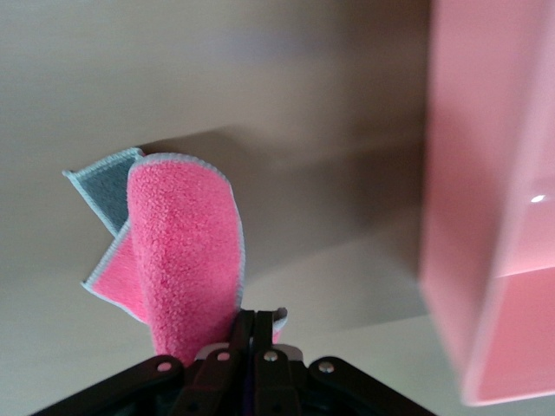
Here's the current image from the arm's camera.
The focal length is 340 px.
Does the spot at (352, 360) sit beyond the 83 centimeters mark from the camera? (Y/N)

N.

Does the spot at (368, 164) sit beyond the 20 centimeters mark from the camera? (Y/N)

Y.

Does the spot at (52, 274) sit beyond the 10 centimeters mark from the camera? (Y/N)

Y.

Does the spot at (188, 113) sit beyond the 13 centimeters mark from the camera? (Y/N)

Y.

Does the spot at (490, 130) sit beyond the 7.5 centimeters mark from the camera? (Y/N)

Y.

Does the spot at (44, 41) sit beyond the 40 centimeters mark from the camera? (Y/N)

N.

